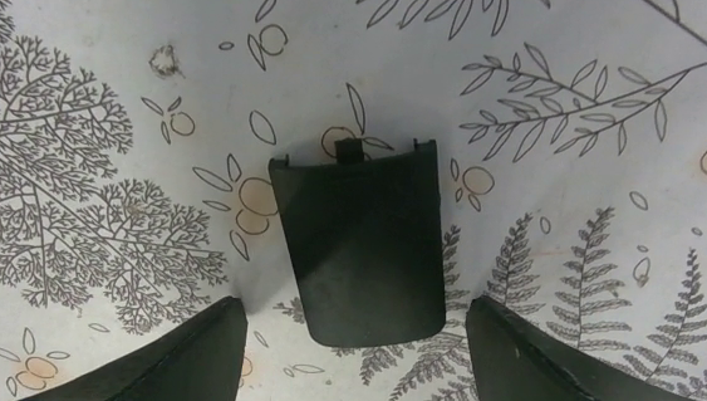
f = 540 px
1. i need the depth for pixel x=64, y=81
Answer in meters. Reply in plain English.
The depth is 0.119 meters.
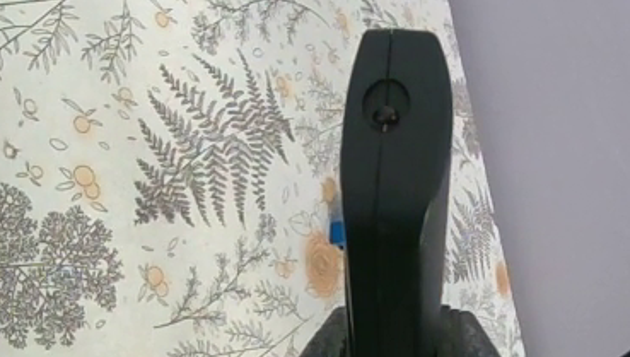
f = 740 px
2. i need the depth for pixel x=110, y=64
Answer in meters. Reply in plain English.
The depth is 0.377 meters.
